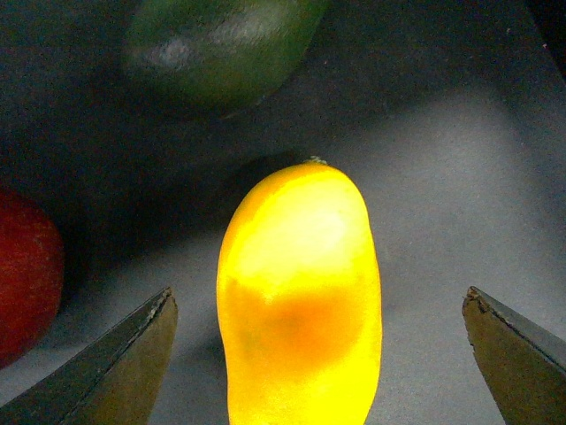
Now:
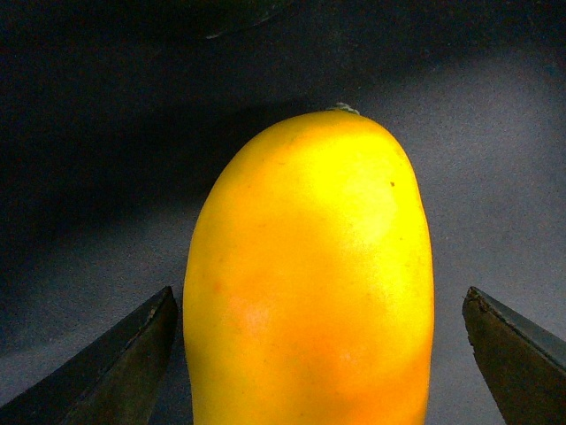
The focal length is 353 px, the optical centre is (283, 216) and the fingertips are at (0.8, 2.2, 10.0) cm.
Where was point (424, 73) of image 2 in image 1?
[384, 121]
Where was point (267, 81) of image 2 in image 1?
[267, 139]
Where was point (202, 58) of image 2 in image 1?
[219, 130]
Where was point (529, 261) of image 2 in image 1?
[480, 257]
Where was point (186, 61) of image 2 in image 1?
[208, 133]
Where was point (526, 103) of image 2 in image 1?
[468, 134]
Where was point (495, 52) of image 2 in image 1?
[439, 98]
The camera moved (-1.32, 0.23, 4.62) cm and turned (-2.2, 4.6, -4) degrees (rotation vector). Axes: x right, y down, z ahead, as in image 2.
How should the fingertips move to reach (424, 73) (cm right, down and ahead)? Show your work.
Match in image 1: (384, 121)
Lens distortion: small
Without the rotation = (384, 121) rotated by (2.2, -4.6, 4) degrees = (362, 115)
Shift in x = 362 − 424 = -62 px
Pixels from centre = 362 − 283 = 79 px
Depth = (focal length × move right − pixels from centre × move ahead) ÷ shift = (353 × (-1.32) − 79 × 4.62) ÷ (-62) = (-465.96 − 364.98) ÷ (-62) = -830.94 ÷ (-62) = 13.4 cm
Right of the camera = (x − centre x) × depth ÷ focal length = (424 − 283) × 13.4 ÷ 353 = 5.4 cm
Down from the camera = (y − centre y) × depth ÷ focal length = (73 − 216) × 13.4 ÷ 353 = -5.4 cm
Offset = (right, down, depth) − fingertips = (5.4, -5.4, 13.4) − (0.8, 2.2, 10.0) = (4.6, -7.6, 3.4) cm
Would closing now pinch that exact spot? no
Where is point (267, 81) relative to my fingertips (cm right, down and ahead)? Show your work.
Match in image 1: (267, 139)
Lens distortion: small
Without the rotation = (267, 139) rotated by (2.2, -4.6, 4) degrees = (244, 122)
Shift in y = 122 − 81 = 41 px
Pixels from centre = 122 − 216 = -94 px
Depth = (focal length × move down − pixels from centre × move ahead) ÷ shift = (353 × 0.23 − (-94) × 4.62) ÷ 41 = (81.19 − (-434.28)) ÷ 41 = 515.47 ÷ 41 = 12.6 cm
Right of the camera = (x − centre x) × depth ÷ focal length = (267 − 283) × 12.6 ÷ 353 = -0.6 cm
Down from the camera = (y − centre y) × depth ÷ focal length = (81 − 216) × 12.6 ÷ 353 = -4.8 cm
Offset = (right, down, depth) − fingertips = (-0.6, -4.8, 12.6) − (0.8, 2.2, 10.0) = (-1.4, -7.0, 2.6) cm
Would closing now pinch that exact spot? no
